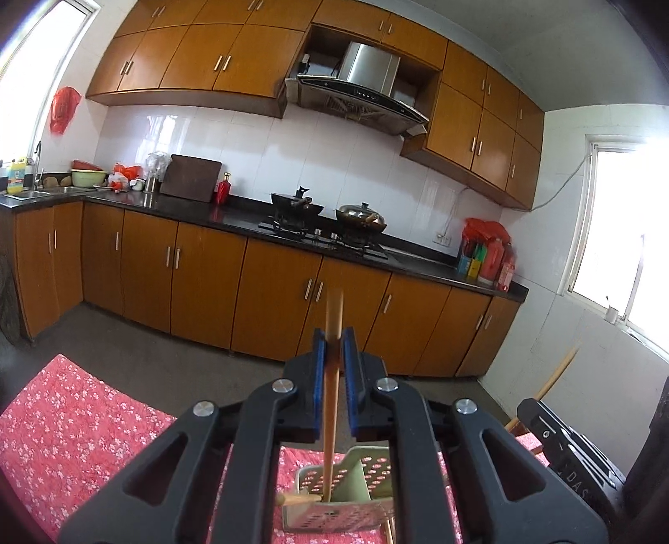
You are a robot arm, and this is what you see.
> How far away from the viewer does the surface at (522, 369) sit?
about 140.2 cm
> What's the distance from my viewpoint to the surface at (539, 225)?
about 151.9 cm
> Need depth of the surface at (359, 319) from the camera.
about 139.9 cm
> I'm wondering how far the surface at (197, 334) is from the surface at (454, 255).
about 199.0 cm
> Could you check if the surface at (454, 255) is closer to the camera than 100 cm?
no
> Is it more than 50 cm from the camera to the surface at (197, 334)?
yes
